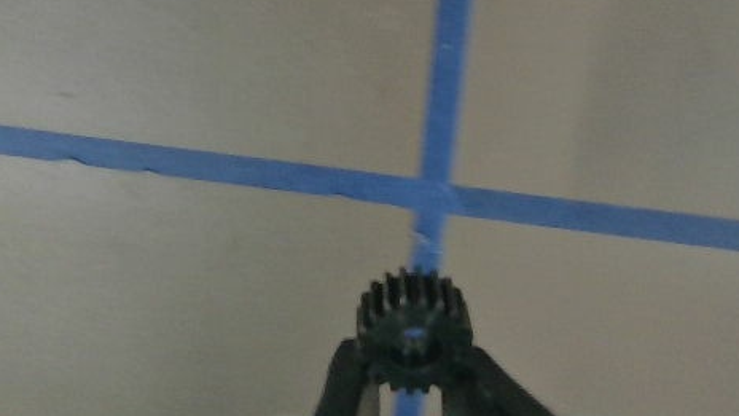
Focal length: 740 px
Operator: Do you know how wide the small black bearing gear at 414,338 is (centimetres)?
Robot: 2.2 cm or so.
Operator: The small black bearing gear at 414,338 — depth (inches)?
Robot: It's about 5.7 in away.
